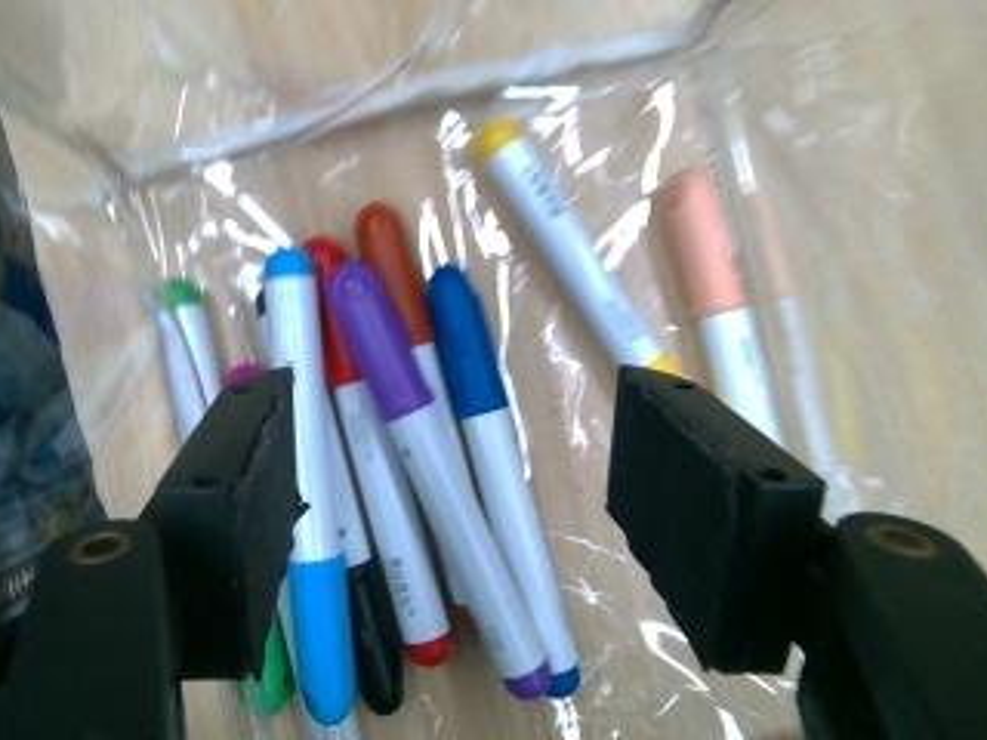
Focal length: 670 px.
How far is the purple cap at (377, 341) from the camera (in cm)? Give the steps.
True span ≈ 4.7 cm
Edges: (344, 265), (409, 411)
Span in pixels = sqrt((409 - 344)^2 + (411 - 265)^2) = 160 px
Distance = focal length * true span / span in pixels = 670 * 4.7 / 160 = 19.7 cm
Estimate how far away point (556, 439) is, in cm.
22.0
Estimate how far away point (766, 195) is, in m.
0.227
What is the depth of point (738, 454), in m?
0.075
